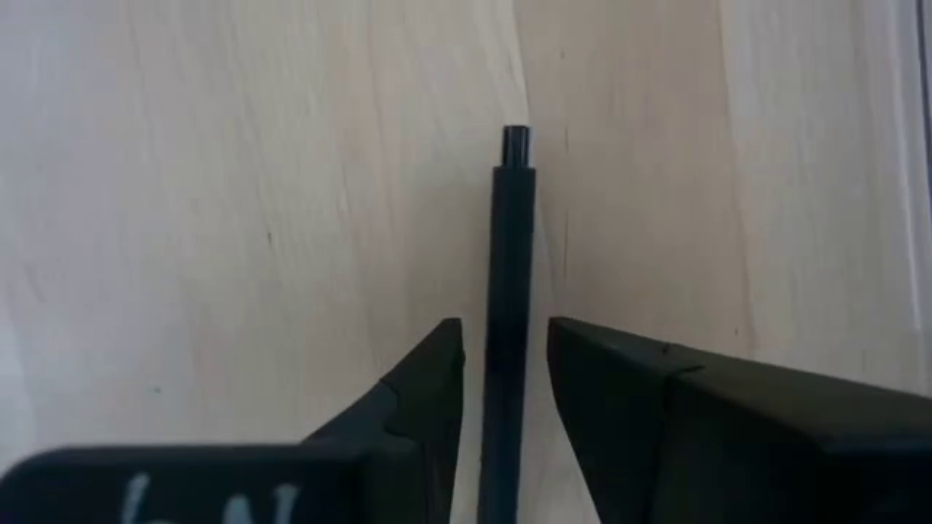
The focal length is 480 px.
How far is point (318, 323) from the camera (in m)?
0.12
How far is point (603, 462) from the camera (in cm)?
7.9
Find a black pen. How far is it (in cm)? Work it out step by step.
Pixel: (508, 304)
Edge pixels: (487, 323), (528, 325)
Span in the image = sqrt((528 - 487)^2 + (325 - 323)^2) = 41 px
Real span: about 1.0 cm
Depth = focal length * real span / span in the image = 480 * 1.0 / 41 = 11.7 cm
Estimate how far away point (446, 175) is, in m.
0.12
